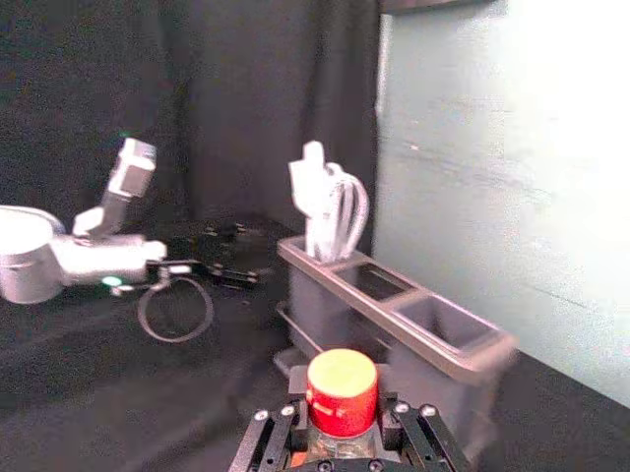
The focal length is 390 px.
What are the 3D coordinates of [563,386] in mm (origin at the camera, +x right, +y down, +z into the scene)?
(294, 177, 452)

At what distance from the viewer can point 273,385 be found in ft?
1.417

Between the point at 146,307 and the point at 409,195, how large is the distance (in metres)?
0.667

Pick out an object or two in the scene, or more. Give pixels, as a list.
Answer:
- red cap [342,386]

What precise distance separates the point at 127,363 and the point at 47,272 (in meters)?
0.138

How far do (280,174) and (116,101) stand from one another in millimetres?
389

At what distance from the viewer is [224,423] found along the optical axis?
0.383 meters

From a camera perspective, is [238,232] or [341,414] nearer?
[341,414]

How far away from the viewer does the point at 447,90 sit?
83.2cm

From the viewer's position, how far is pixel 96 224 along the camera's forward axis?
16.00 inches

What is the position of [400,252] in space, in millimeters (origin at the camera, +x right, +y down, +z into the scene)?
(228, 41, 1033)

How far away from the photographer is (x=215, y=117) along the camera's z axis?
0.850 metres

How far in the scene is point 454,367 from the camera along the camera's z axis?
0.789ft

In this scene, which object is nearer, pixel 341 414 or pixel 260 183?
pixel 341 414

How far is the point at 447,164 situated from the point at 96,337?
75.1 centimetres

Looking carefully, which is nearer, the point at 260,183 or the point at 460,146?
the point at 460,146

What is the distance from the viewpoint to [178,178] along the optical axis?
85.1 cm

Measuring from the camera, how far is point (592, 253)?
681mm
